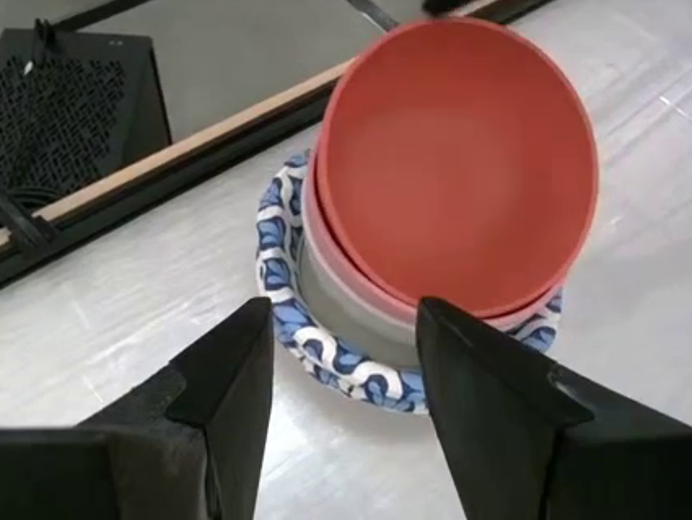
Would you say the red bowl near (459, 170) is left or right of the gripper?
It's right for the red bowl near (459, 170).

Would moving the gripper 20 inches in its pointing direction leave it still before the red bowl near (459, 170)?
nope

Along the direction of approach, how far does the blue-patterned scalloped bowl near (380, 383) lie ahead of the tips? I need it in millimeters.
129 millimeters more.

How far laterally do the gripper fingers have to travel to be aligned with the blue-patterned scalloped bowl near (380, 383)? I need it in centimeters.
From here, 3 centimeters to the right.

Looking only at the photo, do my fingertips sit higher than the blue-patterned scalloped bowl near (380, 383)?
Yep.

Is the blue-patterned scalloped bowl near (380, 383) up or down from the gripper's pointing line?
Move down.

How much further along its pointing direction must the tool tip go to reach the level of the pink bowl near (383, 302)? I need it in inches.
About 5 inches along the axis.

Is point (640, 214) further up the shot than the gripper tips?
Yep.

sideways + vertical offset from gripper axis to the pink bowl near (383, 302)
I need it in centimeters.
You'd move 3 centimeters to the right and 6 centimeters down.

